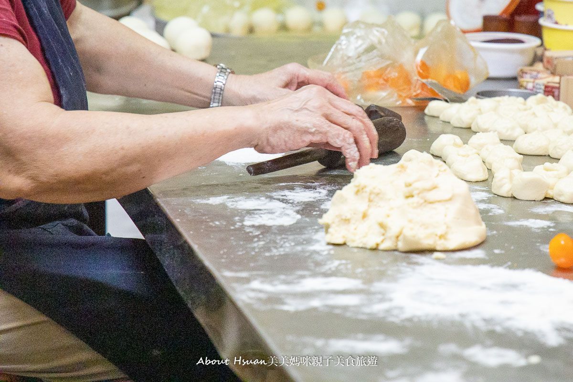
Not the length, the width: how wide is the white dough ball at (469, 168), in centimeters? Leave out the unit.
4.3
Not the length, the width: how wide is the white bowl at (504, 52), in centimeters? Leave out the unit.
11.6
